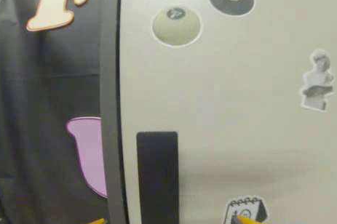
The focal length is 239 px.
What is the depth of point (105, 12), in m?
0.193
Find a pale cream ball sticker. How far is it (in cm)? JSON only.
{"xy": [177, 26], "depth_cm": 18.7}
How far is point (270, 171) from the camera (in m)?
0.192
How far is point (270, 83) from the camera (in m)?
0.185
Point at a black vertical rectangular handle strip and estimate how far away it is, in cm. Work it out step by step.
Location: (158, 199)
Endpoints: (140, 202), (179, 201)
Apparent size = sqrt((179 - 140)^2 + (202 - 201)^2) = 39 px
True size ≈ 3.3 cm
Distance from the camera = focal length * true size / apparent size = 239 * 3.3 / 39 = 20.2 cm
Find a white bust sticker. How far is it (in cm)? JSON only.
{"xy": [317, 81], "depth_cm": 18.1}
